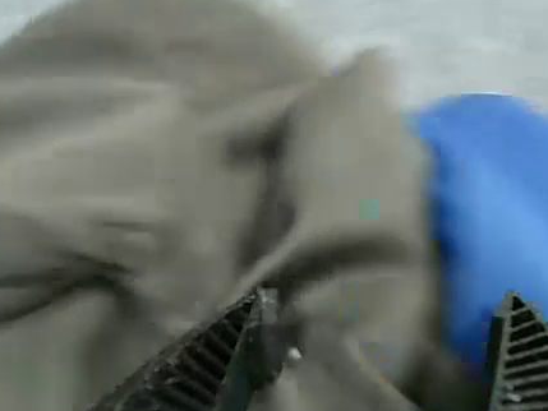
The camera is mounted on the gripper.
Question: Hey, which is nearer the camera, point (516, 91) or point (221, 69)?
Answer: Point (221, 69).

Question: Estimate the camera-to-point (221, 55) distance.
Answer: Around 17.7 cm.

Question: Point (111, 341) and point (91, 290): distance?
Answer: Around 1.5 cm.

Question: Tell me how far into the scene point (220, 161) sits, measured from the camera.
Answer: Around 16.5 cm.

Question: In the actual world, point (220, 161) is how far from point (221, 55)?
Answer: Around 3.5 cm.

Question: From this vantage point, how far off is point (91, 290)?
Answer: Around 15.9 cm.

